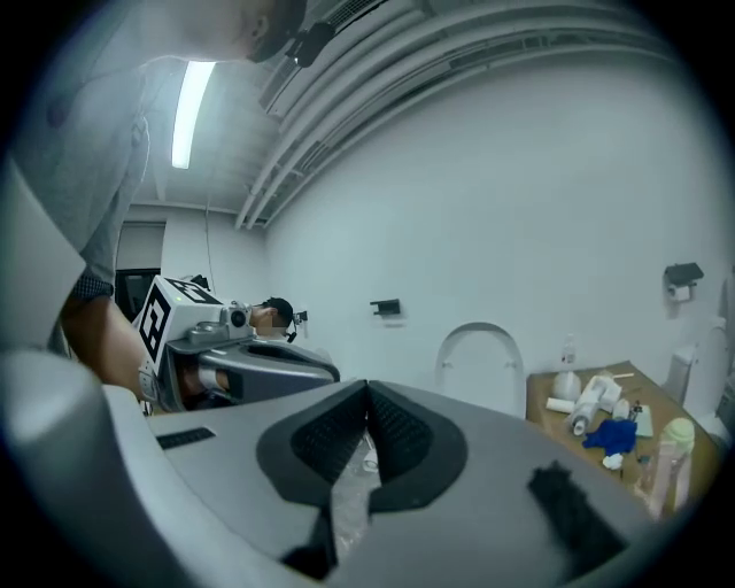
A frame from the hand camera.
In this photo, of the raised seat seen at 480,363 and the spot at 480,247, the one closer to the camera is the raised seat seen at 480,363.
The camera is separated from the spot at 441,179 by eight hundred ninety-nine millimetres.
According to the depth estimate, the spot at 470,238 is eight hundred thirty-eight millimetres from the camera.
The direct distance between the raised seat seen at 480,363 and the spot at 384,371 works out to seven hundred sixty-five millimetres.
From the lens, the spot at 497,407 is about five hundred twenty-eight millimetres away.
